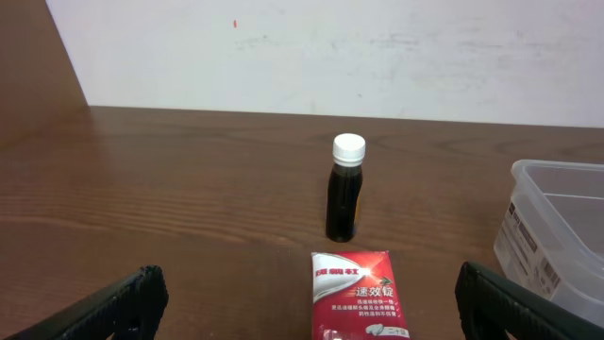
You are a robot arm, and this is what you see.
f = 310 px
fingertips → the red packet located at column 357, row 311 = 15 centimetres
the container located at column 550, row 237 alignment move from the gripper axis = right by 18 centimetres, then down by 7 centimetres
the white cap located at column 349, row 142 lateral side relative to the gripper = right
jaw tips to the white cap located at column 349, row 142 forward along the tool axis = 19 centimetres
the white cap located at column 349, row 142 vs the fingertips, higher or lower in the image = higher
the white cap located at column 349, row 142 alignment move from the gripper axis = right by 4 centimetres, then down by 3 centimetres
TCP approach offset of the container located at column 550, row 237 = 11 centimetres
